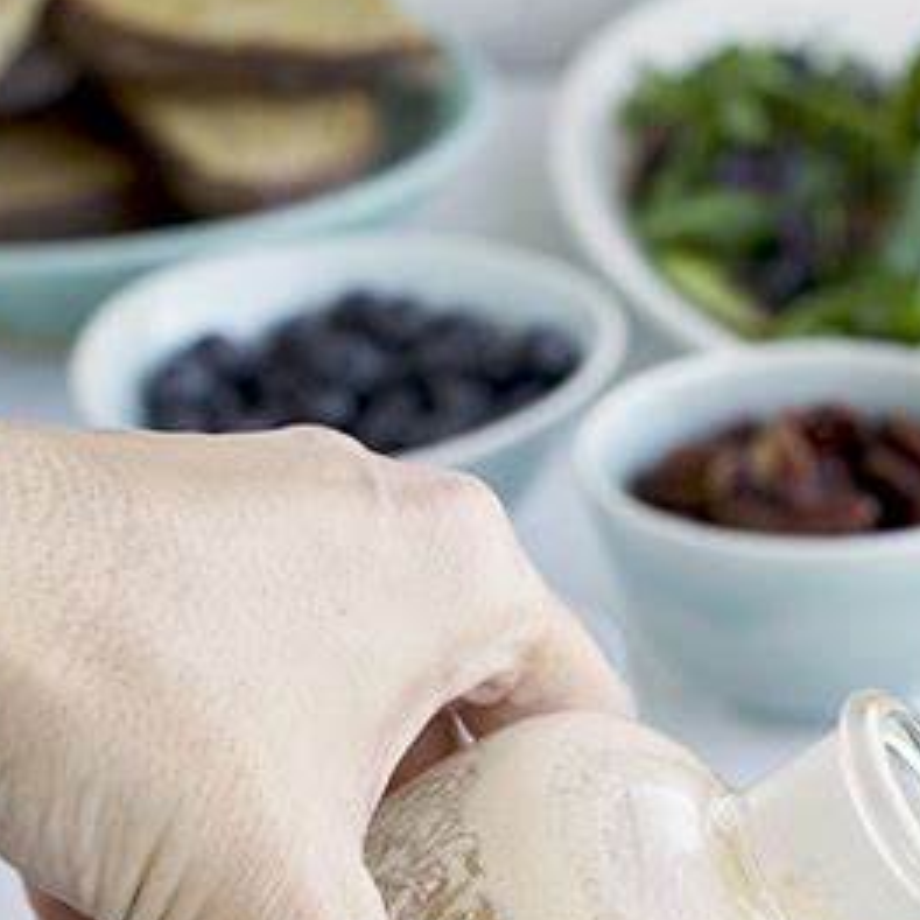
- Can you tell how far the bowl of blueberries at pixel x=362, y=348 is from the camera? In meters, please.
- 1.112 meters.
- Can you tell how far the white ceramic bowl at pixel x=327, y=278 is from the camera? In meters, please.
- 1.149 meters.
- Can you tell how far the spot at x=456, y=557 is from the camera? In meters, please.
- 0.719 meters.
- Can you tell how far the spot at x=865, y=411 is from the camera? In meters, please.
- 1.058 meters.
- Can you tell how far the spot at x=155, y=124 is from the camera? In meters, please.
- 1.219 meters.
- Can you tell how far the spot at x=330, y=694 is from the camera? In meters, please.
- 0.700 meters.
